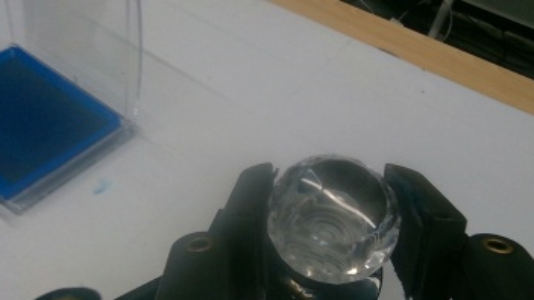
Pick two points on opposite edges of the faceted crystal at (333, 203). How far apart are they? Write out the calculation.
True size ≈ 3.4 cm
Opposite edges: (333, 156), (333, 282)
Size in pixels = 282 - 156 = 126 px
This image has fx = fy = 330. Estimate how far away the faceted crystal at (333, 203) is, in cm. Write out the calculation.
Distance from the camera = focal length · true size / size in pixels = 330 · 3.4 / 126 = 8.9 cm
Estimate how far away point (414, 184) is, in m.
0.091
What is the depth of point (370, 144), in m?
0.257
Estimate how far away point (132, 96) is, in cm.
26.4
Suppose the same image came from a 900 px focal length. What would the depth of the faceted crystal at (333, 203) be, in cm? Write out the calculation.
Distance from the camera = focal length · true size / size in pixels = 900 · 3.4 / 126 = 24.3 cm
